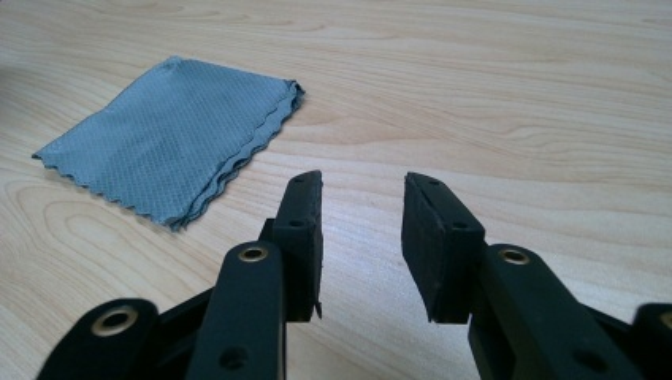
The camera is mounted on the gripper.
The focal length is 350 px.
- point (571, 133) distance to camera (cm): 18.1
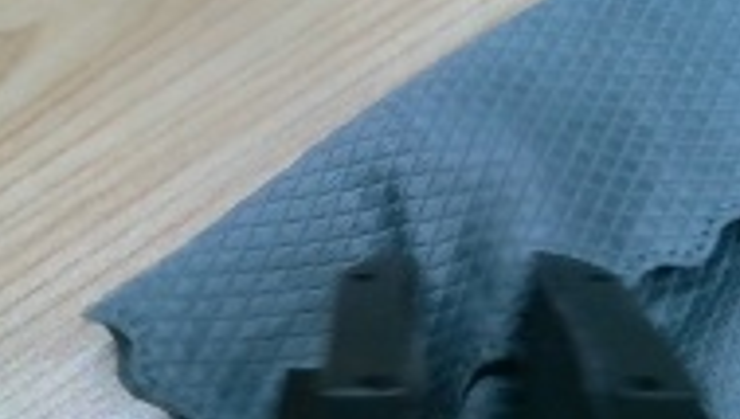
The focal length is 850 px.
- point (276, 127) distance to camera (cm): 13.5
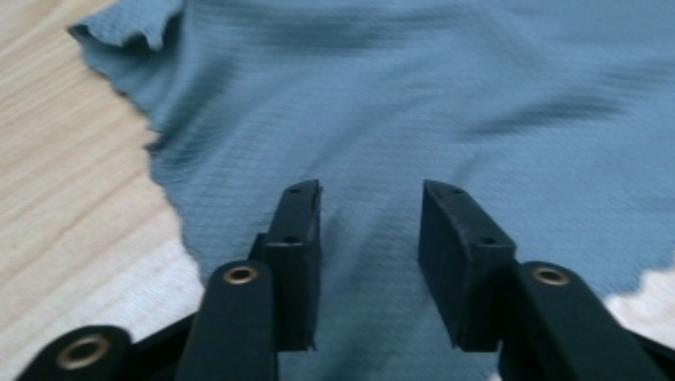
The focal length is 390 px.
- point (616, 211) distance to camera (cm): 10.2
